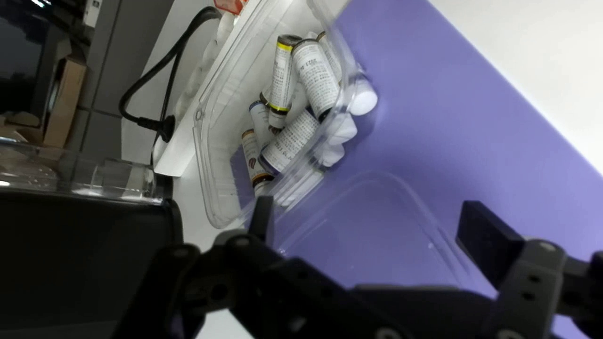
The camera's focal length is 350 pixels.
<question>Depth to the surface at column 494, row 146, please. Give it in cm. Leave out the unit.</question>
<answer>19</answer>
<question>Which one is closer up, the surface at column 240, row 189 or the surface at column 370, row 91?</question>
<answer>surface at column 370, row 91</answer>
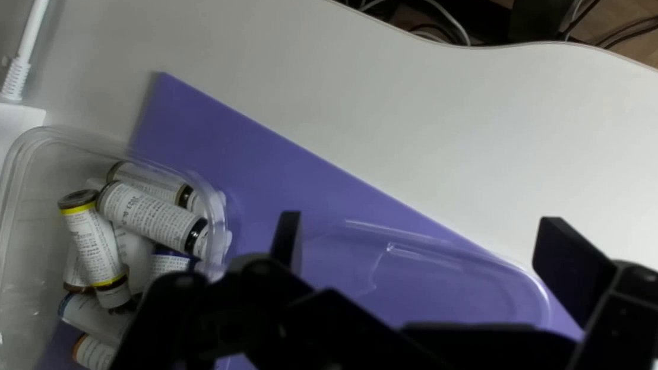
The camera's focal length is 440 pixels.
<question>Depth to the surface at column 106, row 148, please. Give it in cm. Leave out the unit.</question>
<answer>32</answer>
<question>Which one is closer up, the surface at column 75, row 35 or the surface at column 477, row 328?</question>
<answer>surface at column 477, row 328</answer>
